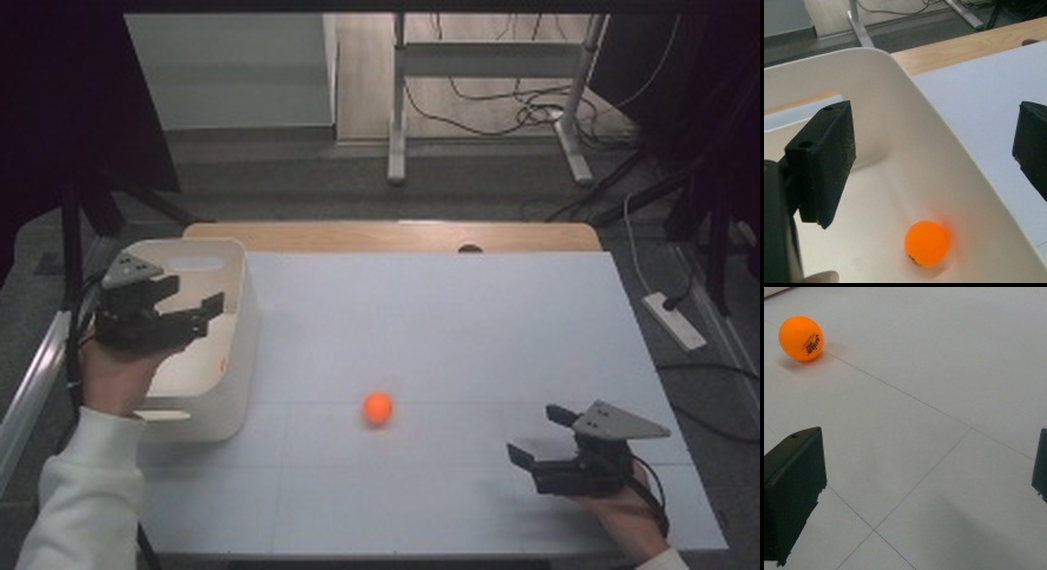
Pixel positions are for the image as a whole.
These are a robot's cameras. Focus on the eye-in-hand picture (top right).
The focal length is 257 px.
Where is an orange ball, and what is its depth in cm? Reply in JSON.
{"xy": [926, 243], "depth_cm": 24.1}
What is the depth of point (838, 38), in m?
1.719
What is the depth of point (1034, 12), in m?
1.535
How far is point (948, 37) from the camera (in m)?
1.788
